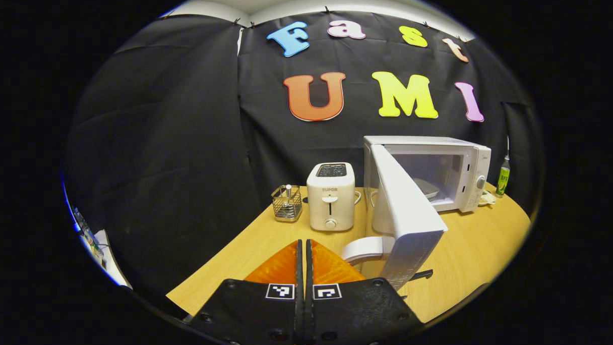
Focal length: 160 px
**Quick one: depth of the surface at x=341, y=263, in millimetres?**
About 96 millimetres

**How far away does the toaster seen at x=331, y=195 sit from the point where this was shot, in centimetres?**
About 36.8 centimetres

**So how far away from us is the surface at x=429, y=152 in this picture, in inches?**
About 12.3 inches

